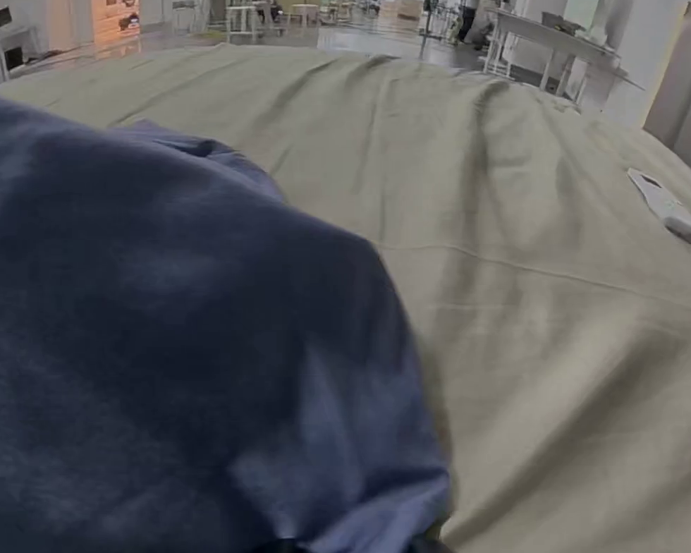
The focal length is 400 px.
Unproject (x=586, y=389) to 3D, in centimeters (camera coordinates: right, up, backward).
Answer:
(10.6, -4.4, -14.9)

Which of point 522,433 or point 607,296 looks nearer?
point 522,433

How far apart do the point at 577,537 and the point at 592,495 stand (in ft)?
0.063

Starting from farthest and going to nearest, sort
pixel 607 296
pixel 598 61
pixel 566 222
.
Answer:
pixel 598 61, pixel 566 222, pixel 607 296

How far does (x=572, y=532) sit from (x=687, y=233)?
14.30 inches

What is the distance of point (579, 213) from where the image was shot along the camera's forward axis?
0.288 metres

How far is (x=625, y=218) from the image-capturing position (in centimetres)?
30.4

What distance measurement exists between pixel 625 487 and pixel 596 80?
375.0 centimetres

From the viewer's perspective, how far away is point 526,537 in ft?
0.326

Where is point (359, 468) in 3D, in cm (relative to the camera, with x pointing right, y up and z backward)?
(0.4, -5.6, -10.8)

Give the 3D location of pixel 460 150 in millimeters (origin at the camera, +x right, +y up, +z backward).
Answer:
(99, 115, -342)

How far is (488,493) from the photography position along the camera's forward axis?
111mm

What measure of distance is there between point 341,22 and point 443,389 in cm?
691.8

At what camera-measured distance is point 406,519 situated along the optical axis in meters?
0.097

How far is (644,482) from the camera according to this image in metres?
0.115

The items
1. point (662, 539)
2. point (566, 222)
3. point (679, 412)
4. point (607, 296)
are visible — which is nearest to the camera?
point (662, 539)

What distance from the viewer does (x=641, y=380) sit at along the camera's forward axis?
0.158m

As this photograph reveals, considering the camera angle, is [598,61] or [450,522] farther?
[598,61]

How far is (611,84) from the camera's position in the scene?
2546 mm

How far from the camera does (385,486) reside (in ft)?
0.355

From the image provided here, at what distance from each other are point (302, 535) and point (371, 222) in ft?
0.564

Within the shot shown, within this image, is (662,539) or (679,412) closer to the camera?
(662,539)

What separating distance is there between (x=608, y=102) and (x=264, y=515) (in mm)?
3557
